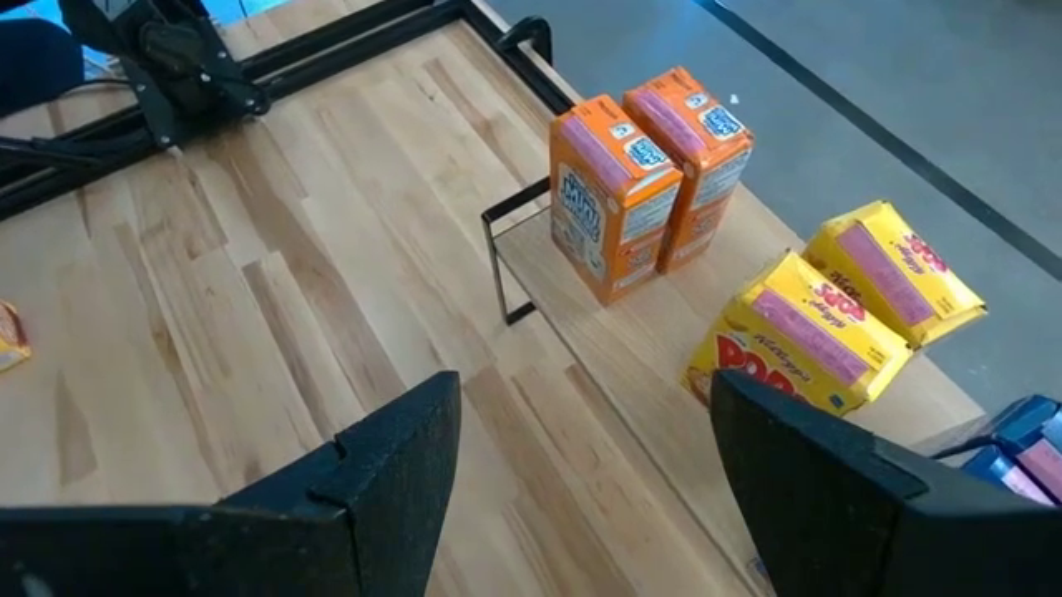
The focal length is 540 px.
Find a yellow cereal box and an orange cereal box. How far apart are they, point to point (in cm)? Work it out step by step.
Yellow cereal box: at (868, 251), depth ≈ 26.0 cm
Orange cereal box: at (614, 174), depth ≈ 28.5 cm
Difference across the image ≈ 12.8 cm
Depth difference = 28.5 - 26.0 = 2.5 cm
Total distance = √(difference across the image² + depth difference²) = √(12.8² + 2.5²) = 13.0 cm
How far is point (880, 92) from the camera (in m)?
1.86
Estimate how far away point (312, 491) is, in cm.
6.1
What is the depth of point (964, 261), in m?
1.54
